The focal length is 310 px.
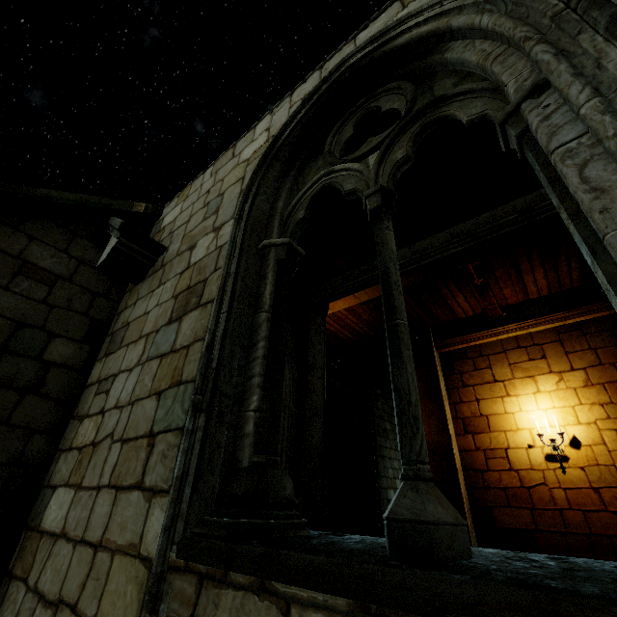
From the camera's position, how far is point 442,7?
2.43 m

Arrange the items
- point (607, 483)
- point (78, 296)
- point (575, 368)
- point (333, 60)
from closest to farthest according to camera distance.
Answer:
point (333, 60)
point (78, 296)
point (607, 483)
point (575, 368)

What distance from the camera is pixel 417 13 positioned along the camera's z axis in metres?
2.60

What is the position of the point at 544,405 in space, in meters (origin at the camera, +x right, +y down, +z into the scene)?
(4.97, 2.04, 6.50)

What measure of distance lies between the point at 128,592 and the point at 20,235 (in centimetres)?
412

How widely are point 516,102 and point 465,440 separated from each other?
7.23 m

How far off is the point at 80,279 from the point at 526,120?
5.02 metres

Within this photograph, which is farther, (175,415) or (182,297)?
(182,297)

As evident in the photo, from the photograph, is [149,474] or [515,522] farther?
[515,522]

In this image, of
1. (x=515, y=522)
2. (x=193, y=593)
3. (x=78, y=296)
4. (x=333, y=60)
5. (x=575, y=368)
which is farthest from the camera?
(x=575, y=368)

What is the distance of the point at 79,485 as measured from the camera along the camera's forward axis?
2.75 m

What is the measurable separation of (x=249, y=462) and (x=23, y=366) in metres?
3.26

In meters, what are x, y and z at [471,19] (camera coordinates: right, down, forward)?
(1.14, -2.02, 2.15)

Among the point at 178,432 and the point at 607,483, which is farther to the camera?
the point at 607,483

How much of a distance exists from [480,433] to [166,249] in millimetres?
7438

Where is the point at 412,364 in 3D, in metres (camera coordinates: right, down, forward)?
(0.55, 0.30, 1.65)

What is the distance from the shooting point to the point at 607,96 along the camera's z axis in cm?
132

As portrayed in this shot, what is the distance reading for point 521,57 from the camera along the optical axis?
1.91 meters

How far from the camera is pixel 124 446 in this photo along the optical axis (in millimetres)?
2543

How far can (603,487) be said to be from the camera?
18.0 ft

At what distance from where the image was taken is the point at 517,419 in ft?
22.0

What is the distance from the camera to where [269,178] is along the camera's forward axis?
316 cm

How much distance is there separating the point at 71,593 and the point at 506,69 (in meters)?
4.49
